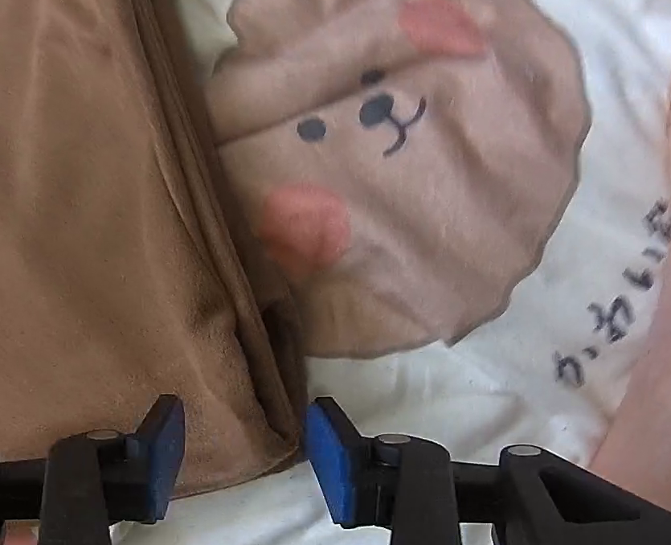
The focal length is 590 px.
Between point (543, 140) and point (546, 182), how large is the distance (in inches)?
0.66

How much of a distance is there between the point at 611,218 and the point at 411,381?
0.10 metres

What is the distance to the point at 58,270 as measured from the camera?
9.07 inches

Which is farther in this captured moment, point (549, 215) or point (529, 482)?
point (549, 215)

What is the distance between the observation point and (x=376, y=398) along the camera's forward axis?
23.0 centimetres

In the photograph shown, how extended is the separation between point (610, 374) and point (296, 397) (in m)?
0.13

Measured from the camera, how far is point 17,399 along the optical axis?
8.94 inches

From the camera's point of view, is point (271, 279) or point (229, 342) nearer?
point (229, 342)

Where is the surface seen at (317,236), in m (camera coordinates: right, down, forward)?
(-0.007, -0.014, 0.234)

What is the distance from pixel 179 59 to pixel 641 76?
0.657ft

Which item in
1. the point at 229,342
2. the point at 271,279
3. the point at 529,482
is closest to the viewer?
the point at 529,482

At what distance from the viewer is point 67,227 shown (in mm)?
232

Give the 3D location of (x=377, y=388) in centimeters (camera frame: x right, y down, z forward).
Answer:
(1.7, 4.5, 23.0)

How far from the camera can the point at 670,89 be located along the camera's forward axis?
22.0cm

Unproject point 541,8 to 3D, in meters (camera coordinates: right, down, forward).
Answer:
(0.091, -0.111, 0.230)

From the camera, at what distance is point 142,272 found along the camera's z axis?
0.743 ft

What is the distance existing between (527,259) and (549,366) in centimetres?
4.3

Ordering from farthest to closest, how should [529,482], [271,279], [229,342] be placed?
1. [271,279]
2. [229,342]
3. [529,482]

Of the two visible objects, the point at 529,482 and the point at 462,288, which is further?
the point at 462,288

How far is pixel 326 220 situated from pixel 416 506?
0.17 metres

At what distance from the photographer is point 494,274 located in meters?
0.23

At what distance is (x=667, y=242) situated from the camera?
22.4 centimetres

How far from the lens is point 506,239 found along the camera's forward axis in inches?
9.02
